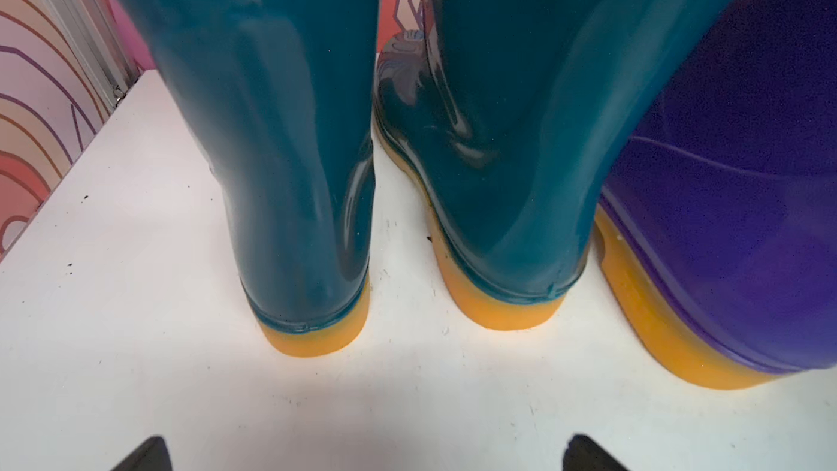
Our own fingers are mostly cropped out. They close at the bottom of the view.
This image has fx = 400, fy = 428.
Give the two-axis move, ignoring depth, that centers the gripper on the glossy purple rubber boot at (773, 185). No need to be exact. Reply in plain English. Pointing the fingers straight at the glossy purple rubber boot at (773, 185) calls for a shift of 12 cm to the right and 4 cm up.
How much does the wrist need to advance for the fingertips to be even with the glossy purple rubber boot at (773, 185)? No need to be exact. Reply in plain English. The fingertips would draw level with the glossy purple rubber boot at (773, 185) after a forward move of 5 cm.
